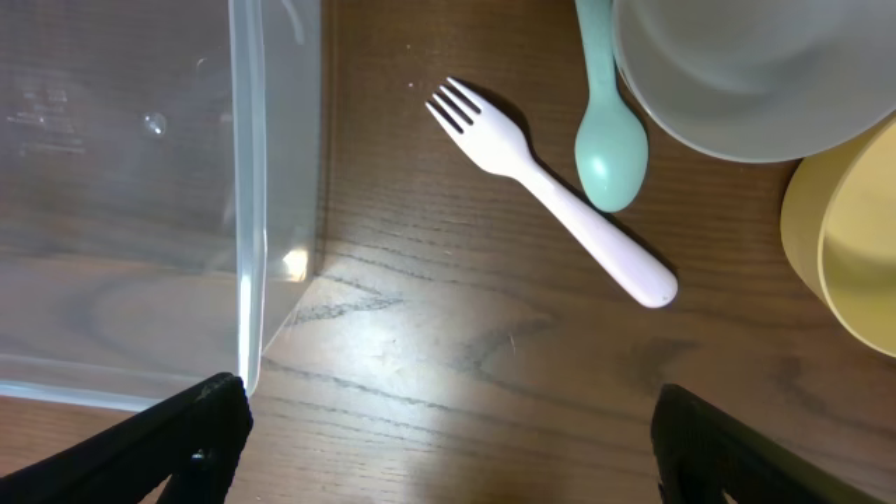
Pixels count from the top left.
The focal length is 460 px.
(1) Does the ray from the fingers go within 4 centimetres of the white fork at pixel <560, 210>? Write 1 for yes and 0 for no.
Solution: 0
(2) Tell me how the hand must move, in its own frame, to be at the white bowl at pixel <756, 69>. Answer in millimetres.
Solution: Right by 142 millimetres, up by 61 millimetres, forward by 150 millimetres
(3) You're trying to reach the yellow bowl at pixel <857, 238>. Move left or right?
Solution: Right
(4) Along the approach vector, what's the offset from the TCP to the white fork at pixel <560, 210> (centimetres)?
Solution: 14.4 centimetres
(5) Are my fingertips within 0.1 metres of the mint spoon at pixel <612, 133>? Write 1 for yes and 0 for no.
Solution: 0
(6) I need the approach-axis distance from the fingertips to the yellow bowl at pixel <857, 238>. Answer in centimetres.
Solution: 13.2 centimetres
